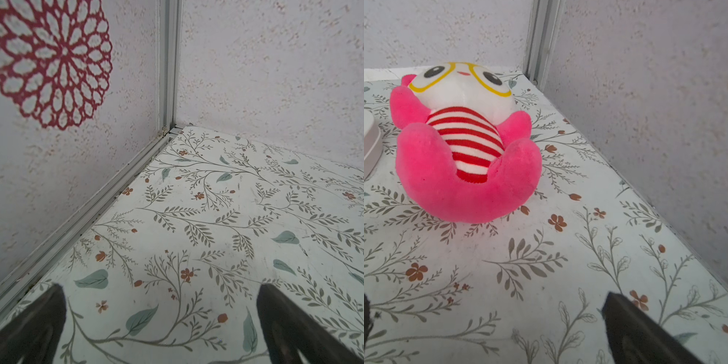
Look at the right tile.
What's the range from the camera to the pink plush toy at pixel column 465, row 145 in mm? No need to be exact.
About 181 mm.
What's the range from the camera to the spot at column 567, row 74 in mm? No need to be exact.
About 461 mm.
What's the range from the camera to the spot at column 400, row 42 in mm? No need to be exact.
About 370 mm.
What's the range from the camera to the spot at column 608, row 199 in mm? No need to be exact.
About 276 mm.
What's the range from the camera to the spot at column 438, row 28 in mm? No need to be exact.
About 390 mm.
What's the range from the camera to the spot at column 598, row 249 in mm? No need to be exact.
About 231 mm.
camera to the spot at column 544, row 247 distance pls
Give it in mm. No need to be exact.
About 217 mm.
